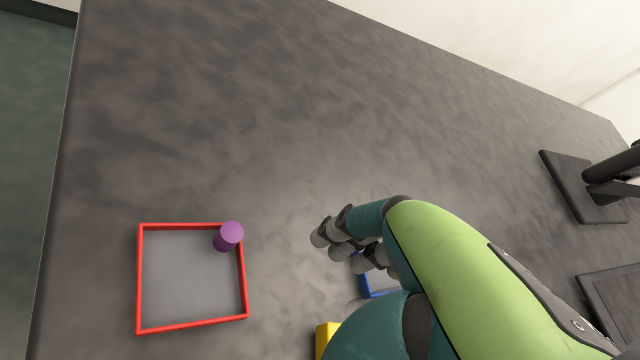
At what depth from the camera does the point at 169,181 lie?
14.38 inches

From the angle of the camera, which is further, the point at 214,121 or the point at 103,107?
the point at 214,121

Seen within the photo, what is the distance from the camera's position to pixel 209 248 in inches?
13.63

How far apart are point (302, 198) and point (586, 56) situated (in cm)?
271.3

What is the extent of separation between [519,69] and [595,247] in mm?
1777

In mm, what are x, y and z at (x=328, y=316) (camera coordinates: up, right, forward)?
(-157, 10, 384)

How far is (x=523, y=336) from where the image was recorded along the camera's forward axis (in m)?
0.070

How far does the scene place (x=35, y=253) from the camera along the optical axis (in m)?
0.884

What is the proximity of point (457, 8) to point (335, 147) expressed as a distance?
1554mm

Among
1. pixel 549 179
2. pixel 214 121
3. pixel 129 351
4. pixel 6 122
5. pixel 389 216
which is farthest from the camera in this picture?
pixel 6 122

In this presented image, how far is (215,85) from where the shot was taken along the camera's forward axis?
0.465 metres

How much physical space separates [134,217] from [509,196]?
2.404 feet

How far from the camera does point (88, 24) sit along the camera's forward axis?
40.9cm

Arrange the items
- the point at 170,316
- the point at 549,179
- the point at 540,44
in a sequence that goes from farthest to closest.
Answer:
the point at 540,44, the point at 549,179, the point at 170,316

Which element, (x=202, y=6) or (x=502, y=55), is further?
(x=502, y=55)

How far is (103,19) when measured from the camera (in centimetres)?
42.3

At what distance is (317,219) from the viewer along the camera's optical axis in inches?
17.43

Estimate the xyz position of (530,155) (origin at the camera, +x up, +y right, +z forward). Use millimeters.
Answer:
(67, 579, 920)

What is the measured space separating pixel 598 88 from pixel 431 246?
136.32 inches

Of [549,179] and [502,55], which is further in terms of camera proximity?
[502,55]

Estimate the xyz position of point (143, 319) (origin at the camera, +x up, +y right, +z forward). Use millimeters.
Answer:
(-120, -152, 288)

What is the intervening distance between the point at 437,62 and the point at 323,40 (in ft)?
1.291

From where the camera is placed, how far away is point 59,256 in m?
0.285
